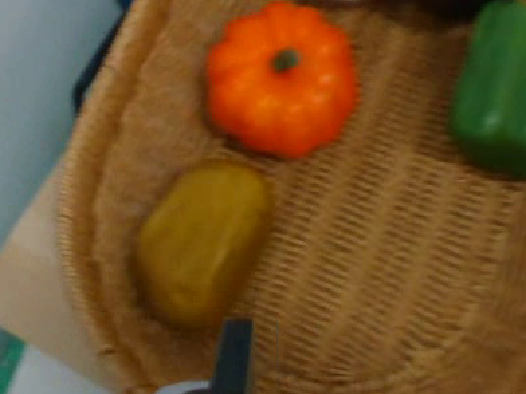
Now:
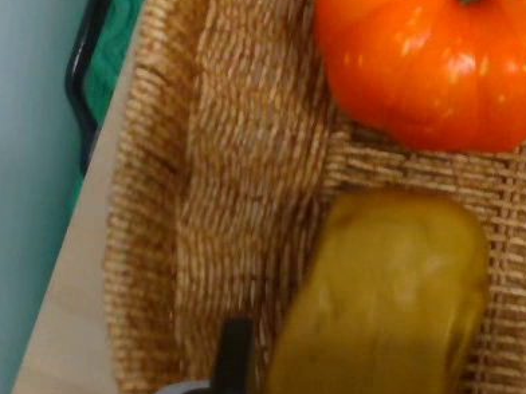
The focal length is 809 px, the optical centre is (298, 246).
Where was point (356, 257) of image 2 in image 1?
[197, 185]
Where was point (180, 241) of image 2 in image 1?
[109, 162]
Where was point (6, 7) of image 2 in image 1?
[52, 61]
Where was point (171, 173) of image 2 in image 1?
[112, 124]
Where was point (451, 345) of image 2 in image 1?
[233, 235]
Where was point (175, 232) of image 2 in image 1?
[107, 155]
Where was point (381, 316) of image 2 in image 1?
[202, 215]
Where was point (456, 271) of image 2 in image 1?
[246, 200]
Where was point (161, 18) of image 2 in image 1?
[123, 45]
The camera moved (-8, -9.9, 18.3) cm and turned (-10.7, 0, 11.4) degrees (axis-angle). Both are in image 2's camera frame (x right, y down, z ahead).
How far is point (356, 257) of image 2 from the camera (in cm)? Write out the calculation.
Same point in image 1: (197, 185)
Lens distortion: small
Without the rotation = (197, 185) rotated by (10.7, 0, -11.4) degrees = (168, 52)
Disparity in y = 52 - 257 = -205 px
Pixels from centre = 52 - 246 = -194 px
Depth = (focal length * move down - pixels from centre * move ahead) / disparity = (809 * (-9.9) - (-194) * 18.3) / (-205) = (-8009.1 - (-3550.2)) / (-205) = -4458.9 / (-205) = 21.8 cm
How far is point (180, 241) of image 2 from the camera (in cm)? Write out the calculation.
Same point in image 1: (109, 162)
Lens distortion: small
Without the rotation = (109, 162) rotated by (10.7, 0, -11.4) degrees = (74, 47)
Disparity in y = 47 - 241 = -194 px
Pixels from centre = 47 - 246 = -199 px
Depth = (focal length * move down - pixels from centre * move ahead) / disparity = (809 * (-9.9) - (-199) * 18.3) / (-194) = (-8009.1 - (-3641.7)) / (-194) = -4367.4 / (-194) = 22.5 cm
